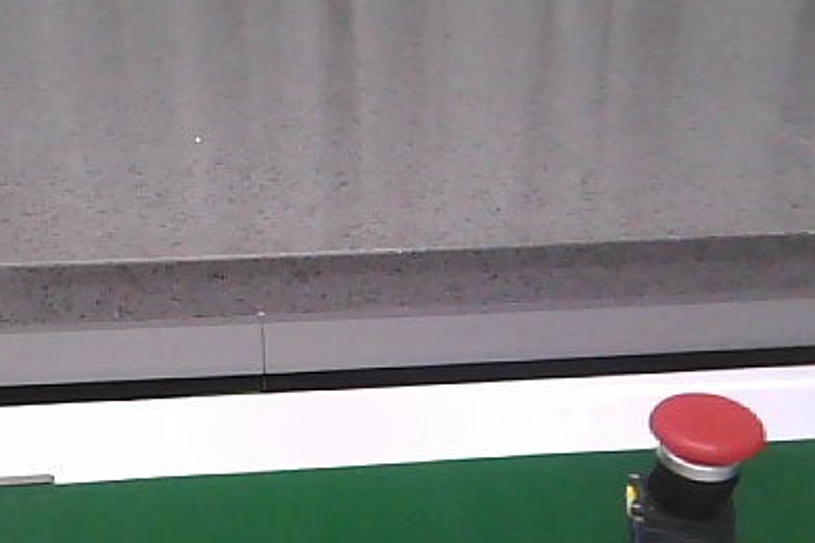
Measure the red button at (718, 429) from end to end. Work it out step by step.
Real span ≈ 3.8 cm
Edge pixels: (653, 429), (763, 429)
Span in pixels = 763 - 653 = 110 px
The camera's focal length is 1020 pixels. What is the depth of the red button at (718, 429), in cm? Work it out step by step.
Distance from the camera = focal length × real span / span in pixels = 1020 × 3.8 / 110 = 35.2 cm
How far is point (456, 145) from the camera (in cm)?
70.6
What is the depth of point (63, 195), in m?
0.646
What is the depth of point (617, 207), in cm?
61.8
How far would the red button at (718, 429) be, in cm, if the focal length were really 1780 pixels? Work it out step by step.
Distance from the camera = focal length × real span / span in pixels = 1780 × 3.8 / 110 = 61.5 cm
